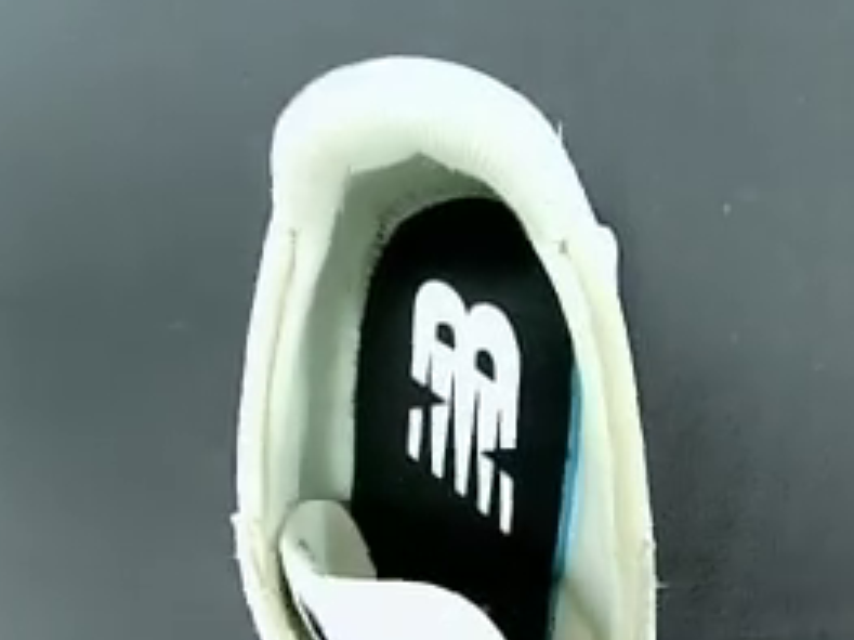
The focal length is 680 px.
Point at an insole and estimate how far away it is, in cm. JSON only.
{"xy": [462, 414], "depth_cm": 16.6}
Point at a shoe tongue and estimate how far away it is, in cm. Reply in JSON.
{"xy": [433, 631], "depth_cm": 12.0}
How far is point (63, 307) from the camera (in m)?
0.22
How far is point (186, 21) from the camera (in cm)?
21.2
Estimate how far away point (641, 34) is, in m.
0.19
